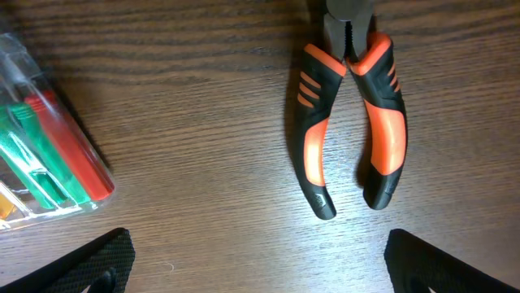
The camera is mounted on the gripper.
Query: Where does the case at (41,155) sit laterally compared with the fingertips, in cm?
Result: 10 to the left
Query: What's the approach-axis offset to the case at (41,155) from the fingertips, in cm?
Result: 3
